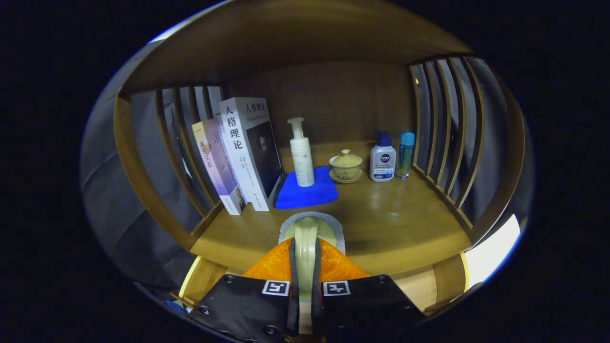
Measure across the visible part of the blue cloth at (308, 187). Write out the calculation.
Physical span ≈ 12.9 cm
Edge pixels: (278, 194), (334, 182)
Span in pixels = √((334 − 278)² + (194 − 182)²) = 57 px
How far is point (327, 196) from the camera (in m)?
0.31
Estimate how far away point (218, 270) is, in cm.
24.5
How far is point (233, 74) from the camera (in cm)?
26.6
